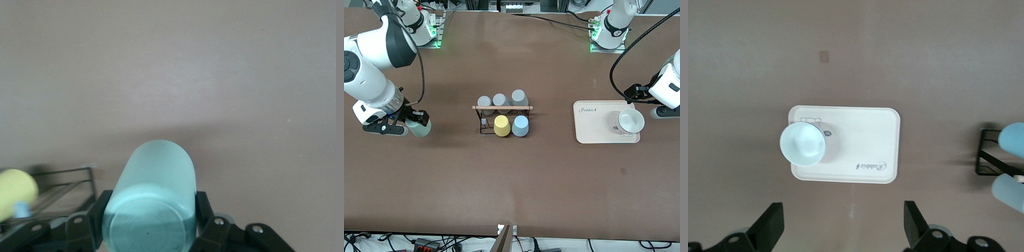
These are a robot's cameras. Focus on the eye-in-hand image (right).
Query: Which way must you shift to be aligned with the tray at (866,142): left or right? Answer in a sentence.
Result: To bring the tool in line with the tray at (866,142), nudge it right.
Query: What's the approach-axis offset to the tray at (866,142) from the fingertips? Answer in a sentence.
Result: The approach depth from the fingertips to the tray at (866,142) is about 41.0cm.
